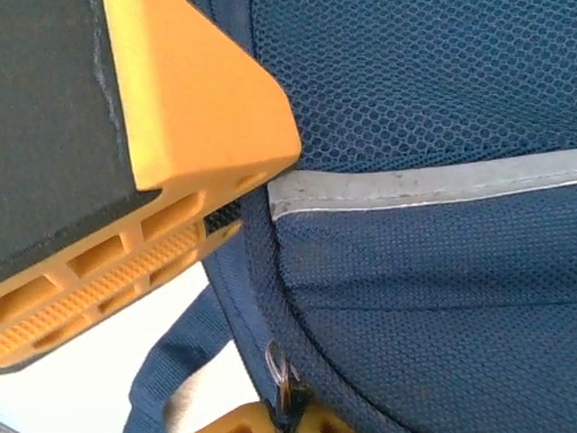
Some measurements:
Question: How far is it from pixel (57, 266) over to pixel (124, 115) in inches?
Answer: About 0.7 inches apart.

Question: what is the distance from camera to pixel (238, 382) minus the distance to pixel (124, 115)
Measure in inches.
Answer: Pixel (238, 382) is 6.6 inches farther back.

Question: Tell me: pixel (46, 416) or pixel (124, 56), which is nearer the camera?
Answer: Pixel (124, 56) is nearer.

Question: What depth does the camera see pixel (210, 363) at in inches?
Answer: The camera is 9.2 inches from pixel (210, 363).

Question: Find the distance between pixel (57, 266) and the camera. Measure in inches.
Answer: Depth: 2.3 inches.

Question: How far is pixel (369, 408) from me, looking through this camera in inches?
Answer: Roughly 2.7 inches from the viewpoint.

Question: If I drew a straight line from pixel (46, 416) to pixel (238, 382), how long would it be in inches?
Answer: They're about 4.4 inches apart.

